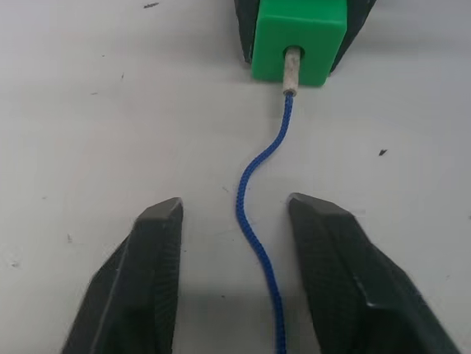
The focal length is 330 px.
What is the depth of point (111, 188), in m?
0.105
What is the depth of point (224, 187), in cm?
10.3
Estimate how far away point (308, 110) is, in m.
0.116
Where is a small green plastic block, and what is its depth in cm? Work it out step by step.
Location: (301, 11)
Edge pixels: (256, 24), (343, 34)
Span in the image = √((343 − 256)² + (34 − 24)²) = 88 px
Physical span ≈ 2.7 cm
Distance from the camera = focal length × physical span / span in the image = 330 × 2.7 / 88 = 10.1 cm
